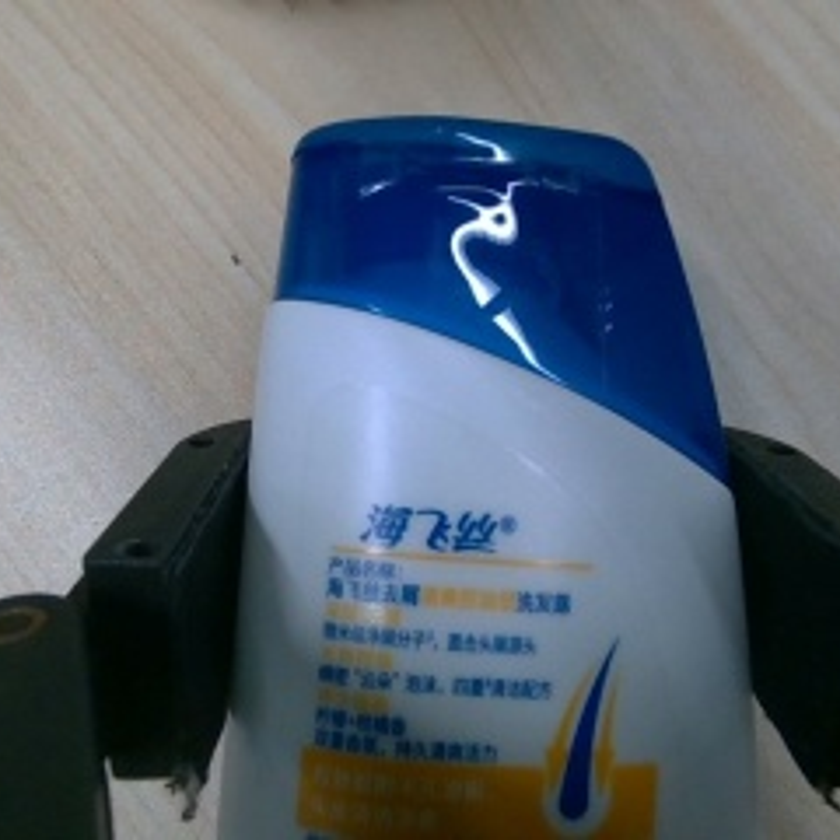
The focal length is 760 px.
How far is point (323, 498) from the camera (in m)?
0.07
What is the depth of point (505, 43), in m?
0.12
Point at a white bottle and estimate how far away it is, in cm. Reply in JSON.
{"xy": [491, 691], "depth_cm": 6.3}
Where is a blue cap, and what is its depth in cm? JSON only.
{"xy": [481, 229], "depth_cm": 7.1}
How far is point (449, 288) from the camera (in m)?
0.07
